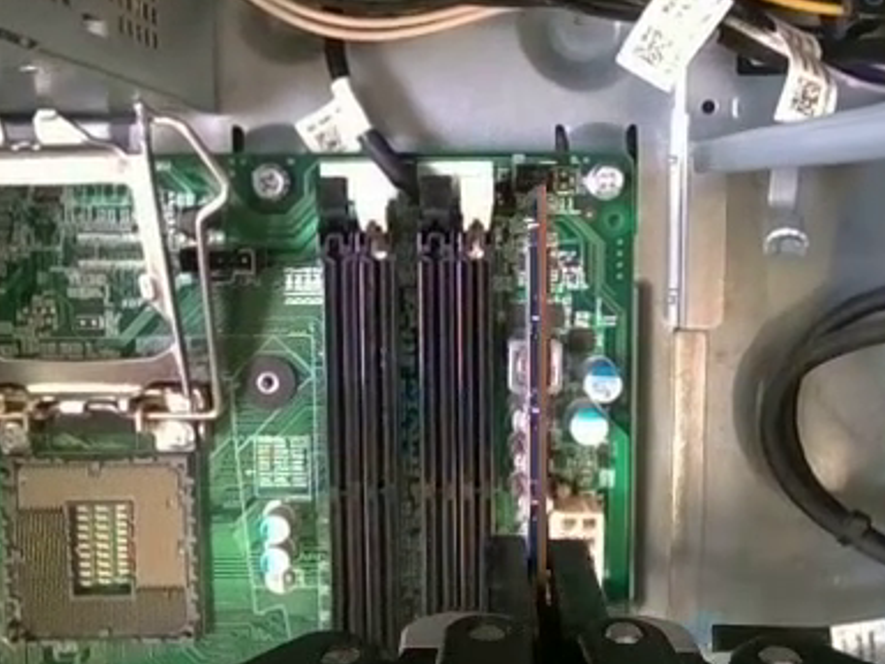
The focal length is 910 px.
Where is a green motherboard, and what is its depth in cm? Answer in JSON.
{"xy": [268, 390], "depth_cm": 20.0}
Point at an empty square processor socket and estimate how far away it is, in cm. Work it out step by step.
Position in the image: (81, 529)
Edge pixels: (11, 552), (193, 547)
Size in pixels = √((193 − 11)² + (552 − 547)²) = 182 px
Physical size ≈ 4.0 cm
Distance from the camera = focal length × physical size ÷ size in pixels = 910 × 4.0 ÷ 182 = 20.0 cm
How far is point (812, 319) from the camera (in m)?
0.217
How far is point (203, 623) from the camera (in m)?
0.205
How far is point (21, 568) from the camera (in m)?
0.200
